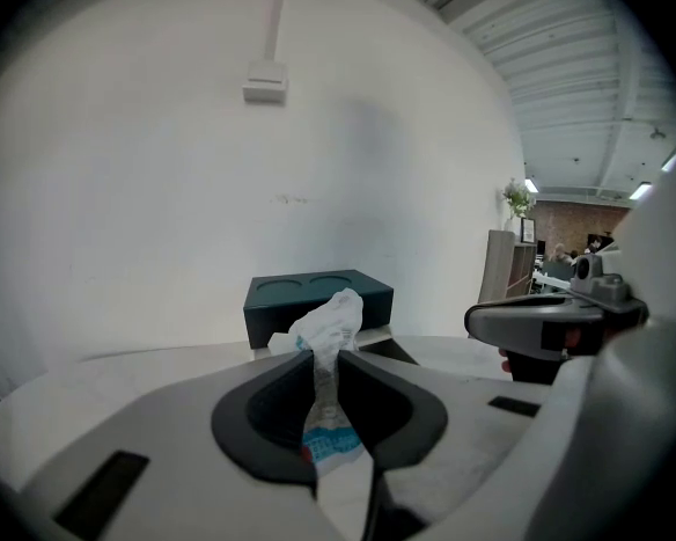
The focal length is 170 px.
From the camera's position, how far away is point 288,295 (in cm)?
25.8

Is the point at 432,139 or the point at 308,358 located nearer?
the point at 308,358

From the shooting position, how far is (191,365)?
27.4 centimetres

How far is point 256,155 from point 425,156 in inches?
19.15

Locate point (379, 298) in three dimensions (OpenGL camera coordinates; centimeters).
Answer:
(6.9, -4.7, -28.8)

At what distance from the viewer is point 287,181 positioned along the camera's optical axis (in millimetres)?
327

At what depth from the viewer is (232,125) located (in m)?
0.251

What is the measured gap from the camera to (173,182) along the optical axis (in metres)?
0.232

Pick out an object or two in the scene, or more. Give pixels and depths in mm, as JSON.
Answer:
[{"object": "packet", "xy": [329, 337], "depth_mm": 120}]

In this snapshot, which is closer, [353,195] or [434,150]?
[353,195]

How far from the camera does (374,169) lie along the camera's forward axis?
40.1cm

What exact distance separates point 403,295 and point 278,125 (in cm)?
56.3

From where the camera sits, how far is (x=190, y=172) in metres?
0.242

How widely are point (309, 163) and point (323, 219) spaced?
12.6 cm

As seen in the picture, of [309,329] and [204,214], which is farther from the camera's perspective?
[204,214]

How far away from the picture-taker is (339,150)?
0.354 m

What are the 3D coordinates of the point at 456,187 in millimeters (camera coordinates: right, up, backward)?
(446, 307, -551)

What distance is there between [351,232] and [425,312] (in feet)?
1.415
